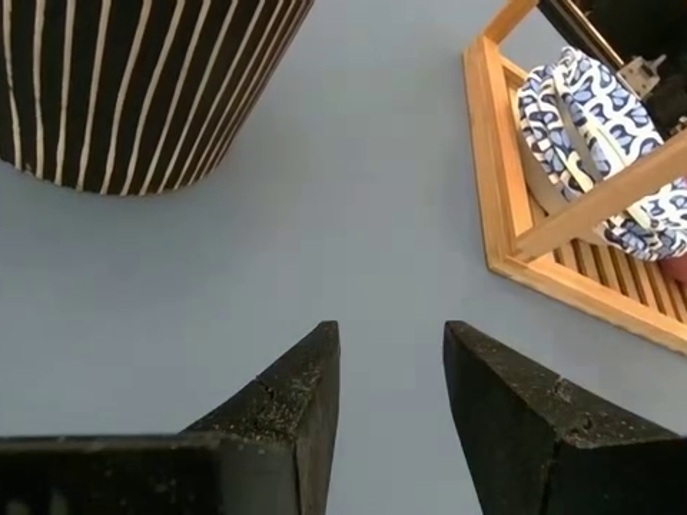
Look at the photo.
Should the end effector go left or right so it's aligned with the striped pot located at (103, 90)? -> Left
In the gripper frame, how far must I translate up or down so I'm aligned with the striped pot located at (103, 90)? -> Up by 5.7 centimeters
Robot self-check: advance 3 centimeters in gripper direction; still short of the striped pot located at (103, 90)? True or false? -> True
